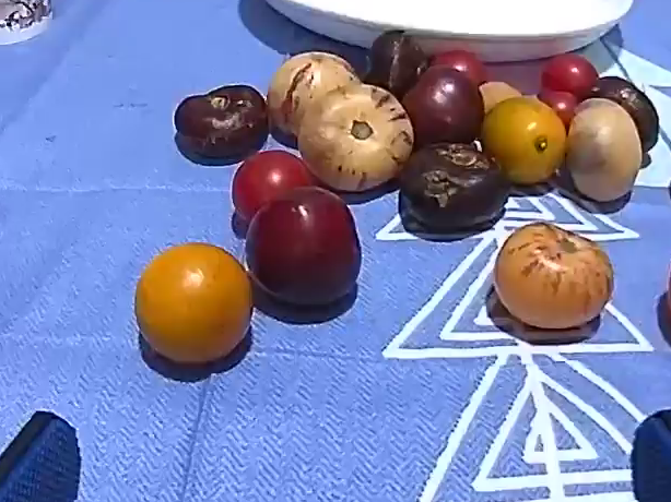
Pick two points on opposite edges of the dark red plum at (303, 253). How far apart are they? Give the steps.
True span ~ 4.2 cm
Opposite edges: (288, 190), (319, 313)
Span in pixels = sqrt((319 - 288)**2 + (313 - 190)**2) = 127 px
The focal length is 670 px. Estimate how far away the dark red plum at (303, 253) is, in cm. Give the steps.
Distance from the camera = focal length * true span / span in pixels = 670 * 4.2 / 127 = 22.2 cm
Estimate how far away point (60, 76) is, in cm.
35.2
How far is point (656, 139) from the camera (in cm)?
29.5
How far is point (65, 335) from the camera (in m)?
0.212
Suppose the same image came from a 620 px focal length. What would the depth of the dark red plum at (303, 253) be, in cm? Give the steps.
Distance from the camera = focal length * true span / span in pixels = 620 * 4.2 / 127 = 20.5 cm
